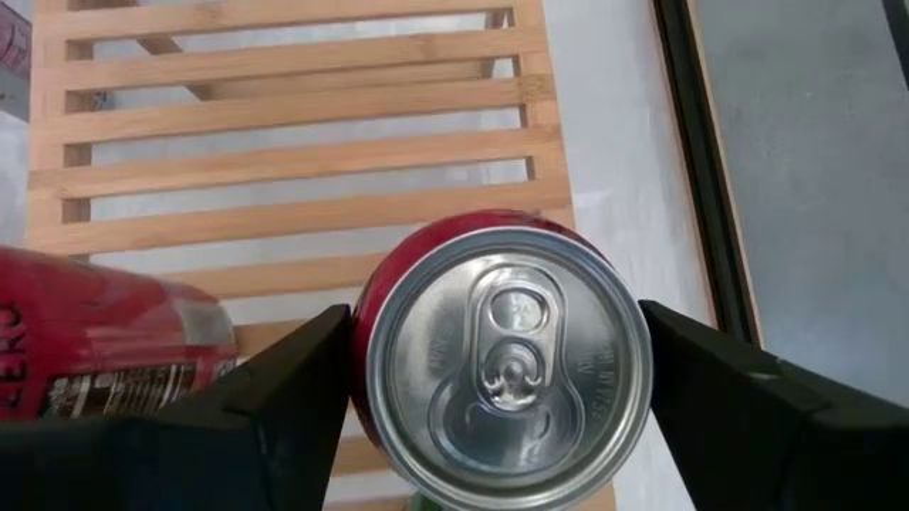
> lateral offset of the red Zero can @ column 118, row 335 from the gripper fingers?
10.0 centimeters to the left.
> How far ahead of the fingertips is the red Zero can @ column 118, row 335, measured along the gripper's pointing direction?
1.1 centimeters.
